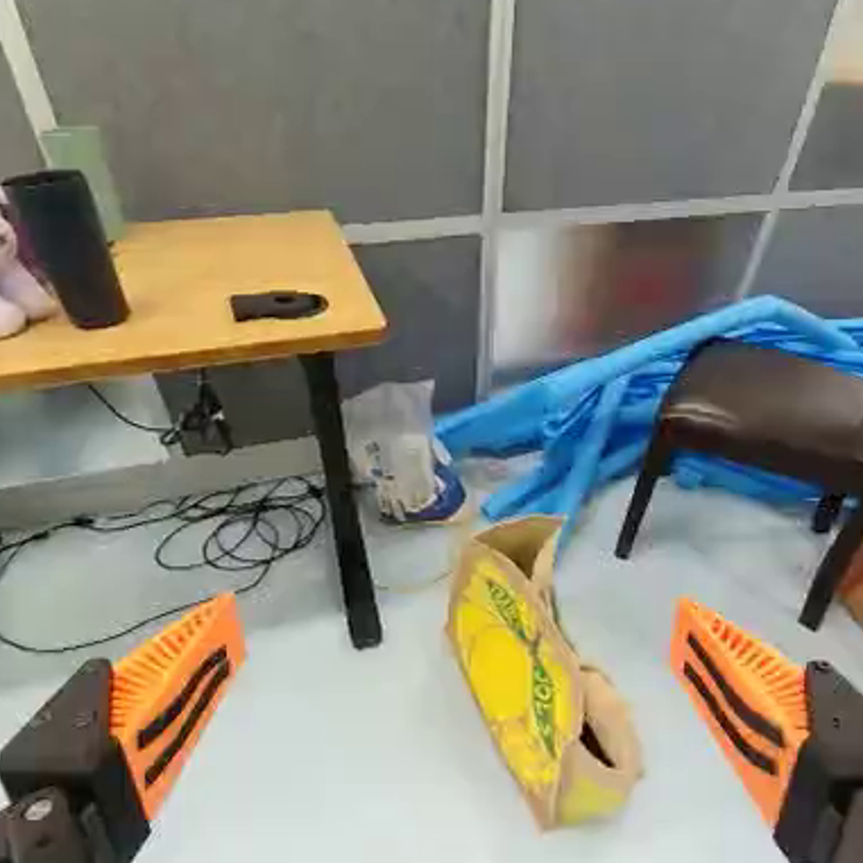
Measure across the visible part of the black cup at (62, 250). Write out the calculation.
Real size: about 9.1 cm
Endpoints: (30, 261), (105, 237)
Apparent size = sqrt((105 - 30)^2 + (261 - 237)^2) = 79 px
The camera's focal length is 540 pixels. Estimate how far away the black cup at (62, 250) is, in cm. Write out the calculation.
Depth = focal length * real size / apparent size = 540 * 9.1 / 79 = 62.2 cm
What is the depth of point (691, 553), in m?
1.382
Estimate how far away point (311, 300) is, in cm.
75.2
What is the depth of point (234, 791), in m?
0.943
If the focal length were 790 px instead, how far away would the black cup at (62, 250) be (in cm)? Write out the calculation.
Depth = focal length * real size / apparent size = 790 * 9.1 / 79 = 91.0 cm
